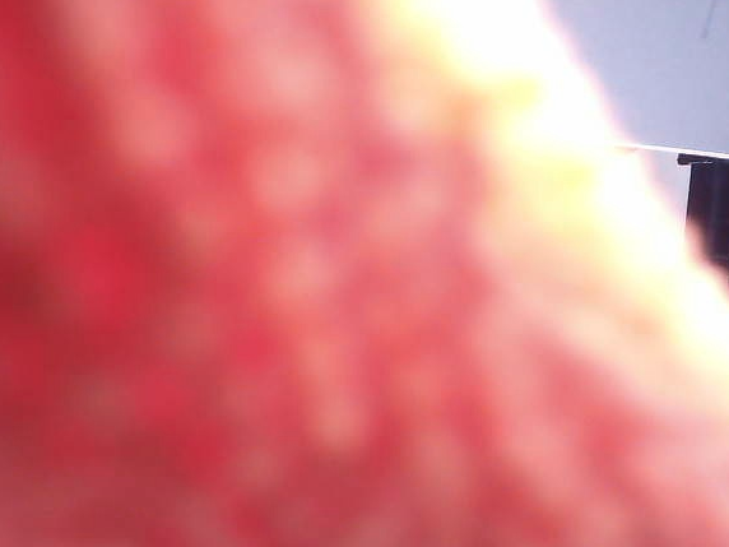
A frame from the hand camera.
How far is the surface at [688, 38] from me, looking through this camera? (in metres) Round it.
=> About 0.45 m
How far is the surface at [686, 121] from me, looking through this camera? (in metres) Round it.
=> About 0.49 m
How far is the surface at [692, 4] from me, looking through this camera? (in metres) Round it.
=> About 0.44 m
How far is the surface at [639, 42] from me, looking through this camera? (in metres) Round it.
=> About 0.46 m
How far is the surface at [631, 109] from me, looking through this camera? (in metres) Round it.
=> About 0.49 m
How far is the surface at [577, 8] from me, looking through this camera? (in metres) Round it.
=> About 0.46 m
